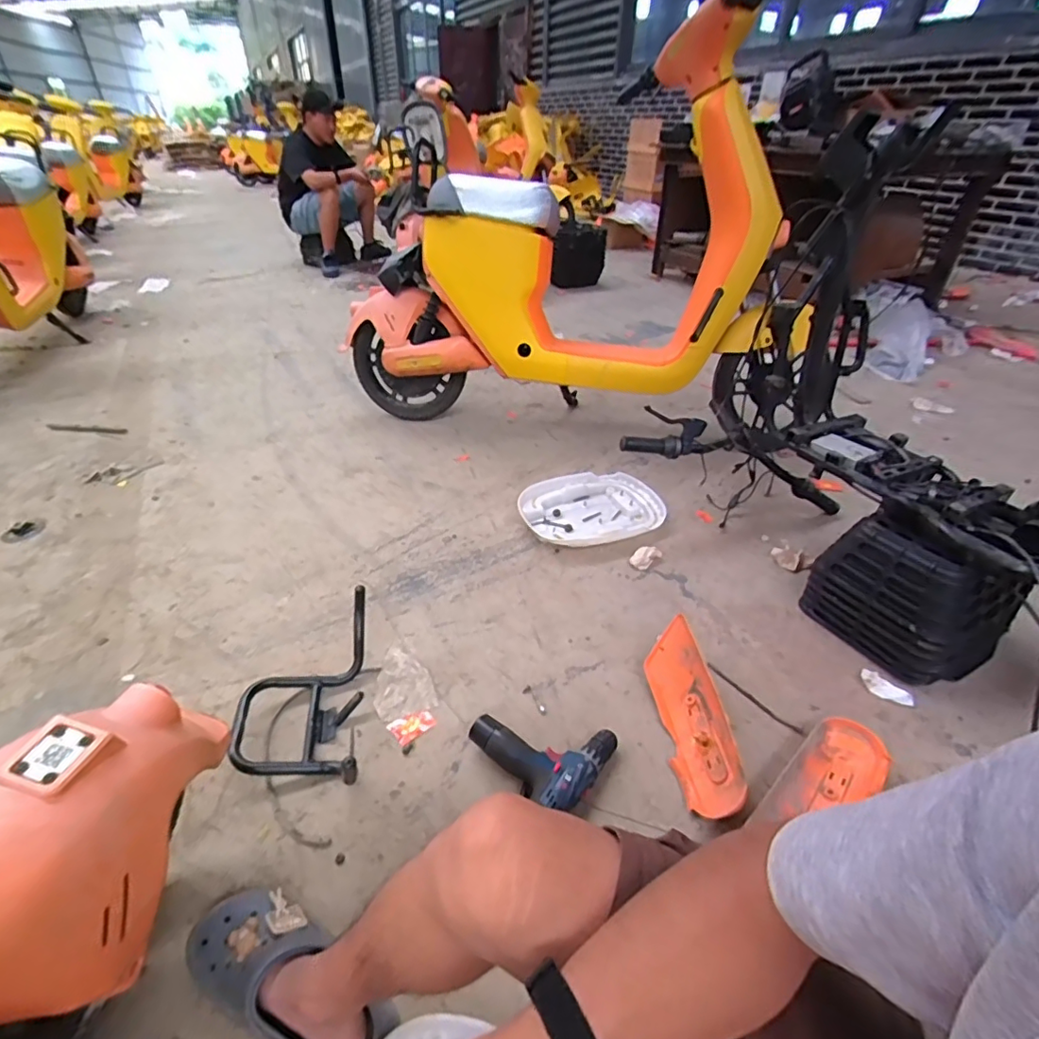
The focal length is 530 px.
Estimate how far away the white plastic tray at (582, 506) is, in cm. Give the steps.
Endpoints: (524, 524), (659, 497)
True span ~ 36.1 cm
Apparent span = sqrt((659 - 524)**2 + (524 - 497)**2) = 138 px
Depth = focal length * true span / apparent span = 530 * 36.1 / 138 = 138.6 cm
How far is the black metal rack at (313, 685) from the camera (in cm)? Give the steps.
Endpoints: (361, 585), (346, 785)
True span ~ 33.3 cm
Apparent span = sqrt((361 - 346)**2 + (785 - 585)**2) = 201 px
Depth = focal length * true span / apparent span = 530 * 33.3 / 201 = 87.8 cm
